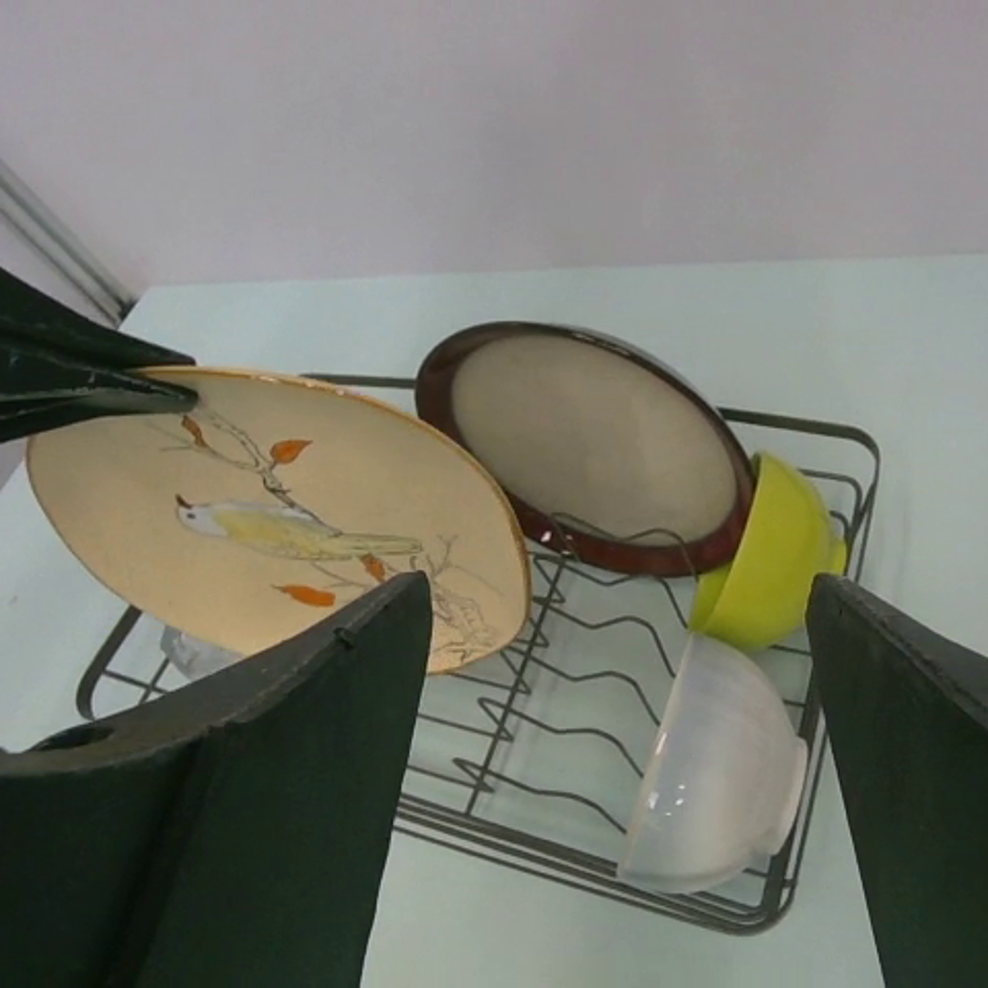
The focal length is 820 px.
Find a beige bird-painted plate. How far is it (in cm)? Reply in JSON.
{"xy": [241, 515], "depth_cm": 34.5}
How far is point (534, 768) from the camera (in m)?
0.47
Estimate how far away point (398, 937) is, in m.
0.44
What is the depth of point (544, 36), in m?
0.55
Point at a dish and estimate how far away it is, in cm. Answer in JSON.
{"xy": [727, 770], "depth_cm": 32.8}
